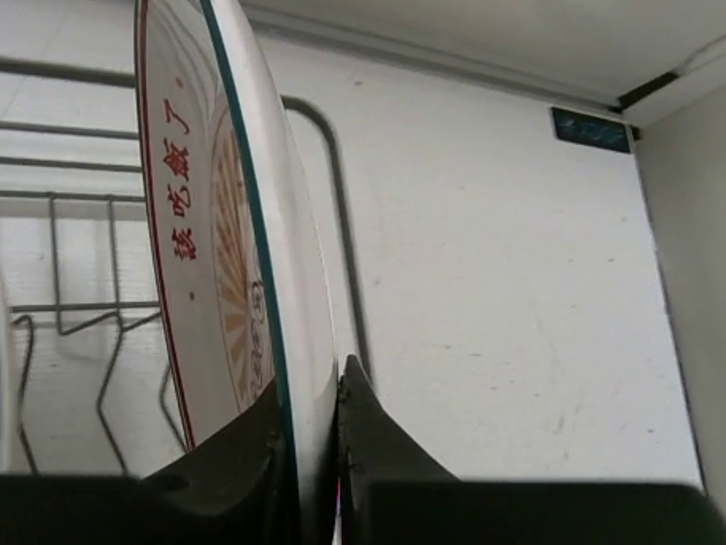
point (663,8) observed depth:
51.7 cm
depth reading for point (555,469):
48.0 cm
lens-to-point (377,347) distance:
42.8 cm
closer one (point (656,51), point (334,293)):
Point (334,293)
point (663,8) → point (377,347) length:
36.5 cm
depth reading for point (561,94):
61.0 cm
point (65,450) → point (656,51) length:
57.7 cm
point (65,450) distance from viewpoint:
31.7 cm
